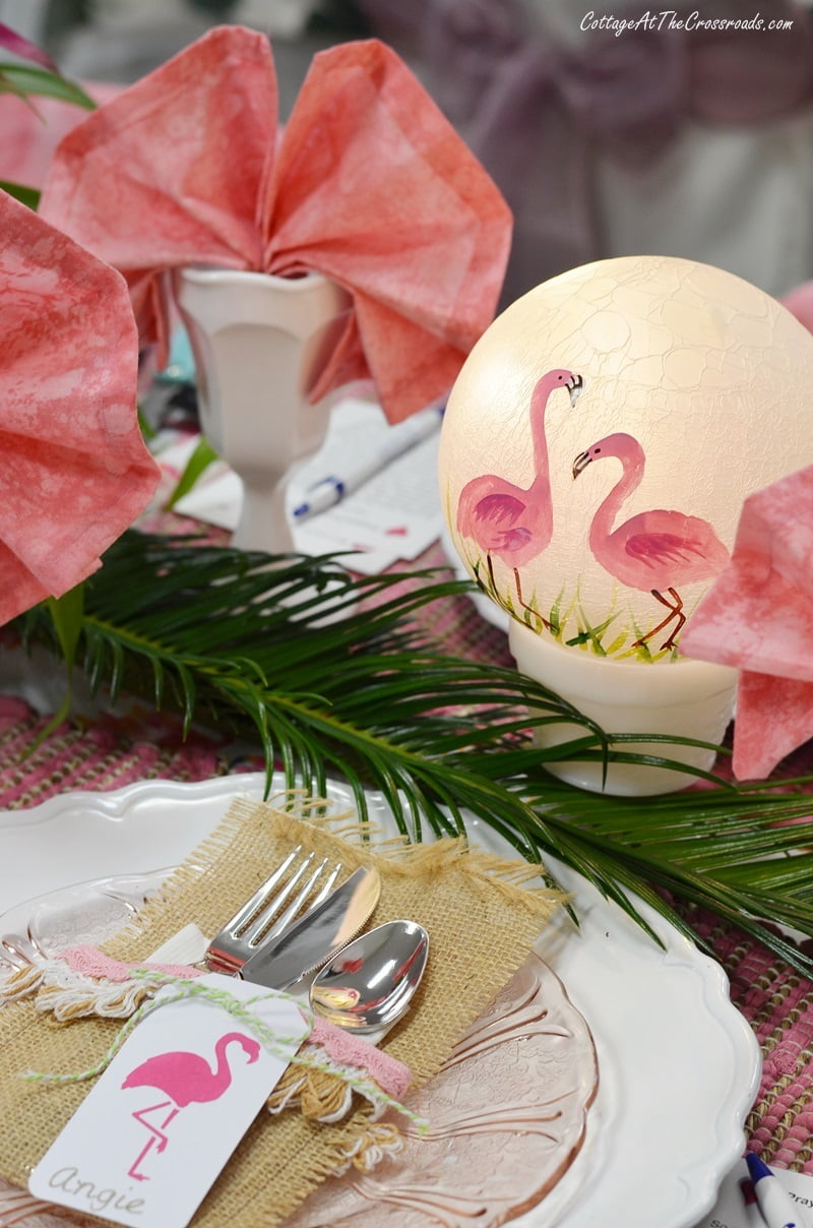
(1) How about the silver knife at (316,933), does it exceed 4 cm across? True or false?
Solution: False.
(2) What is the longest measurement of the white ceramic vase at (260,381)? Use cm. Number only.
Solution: 14.1
